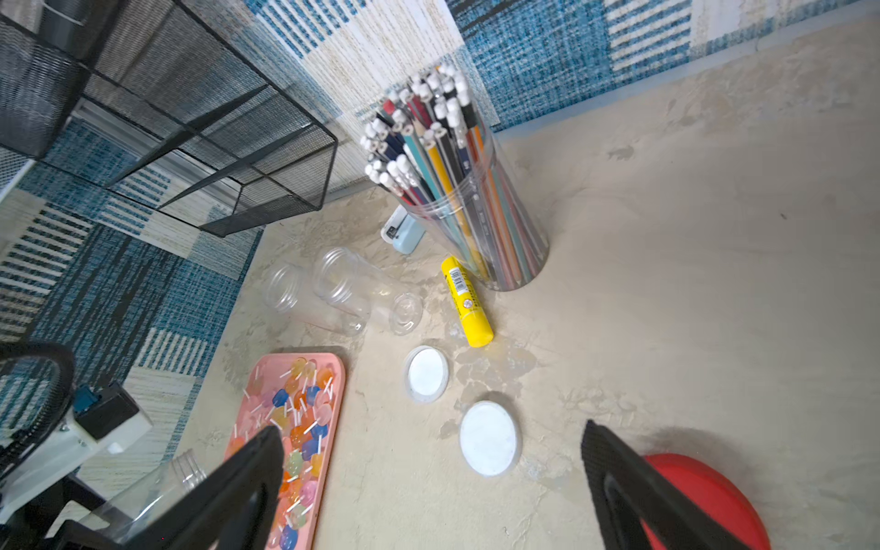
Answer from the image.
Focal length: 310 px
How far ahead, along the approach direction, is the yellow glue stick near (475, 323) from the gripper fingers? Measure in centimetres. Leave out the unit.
18.9

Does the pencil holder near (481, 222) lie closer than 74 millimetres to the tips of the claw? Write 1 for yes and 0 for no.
0

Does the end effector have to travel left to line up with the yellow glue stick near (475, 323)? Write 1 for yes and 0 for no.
0

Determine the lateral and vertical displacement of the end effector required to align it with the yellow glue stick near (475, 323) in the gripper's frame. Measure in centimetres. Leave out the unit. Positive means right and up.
3.8, -9.1

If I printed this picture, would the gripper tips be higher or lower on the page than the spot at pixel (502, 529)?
higher

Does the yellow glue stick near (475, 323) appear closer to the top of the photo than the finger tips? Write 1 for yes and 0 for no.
1

